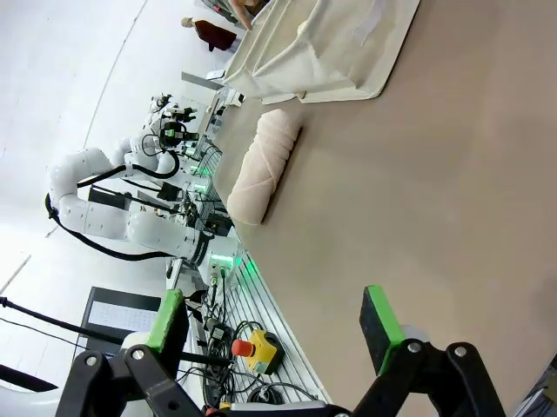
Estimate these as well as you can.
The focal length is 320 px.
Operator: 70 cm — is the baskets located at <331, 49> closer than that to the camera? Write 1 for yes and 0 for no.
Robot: 1
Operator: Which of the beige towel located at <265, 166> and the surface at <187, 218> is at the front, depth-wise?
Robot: beige towel located at <265, 166>
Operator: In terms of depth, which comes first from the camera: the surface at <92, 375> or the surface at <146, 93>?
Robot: surface at <92, 375>
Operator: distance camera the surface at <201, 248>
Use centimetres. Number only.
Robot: 104.8
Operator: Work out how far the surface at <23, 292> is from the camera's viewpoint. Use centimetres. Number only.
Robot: 299.5
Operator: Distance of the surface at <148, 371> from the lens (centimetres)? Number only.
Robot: 8.1
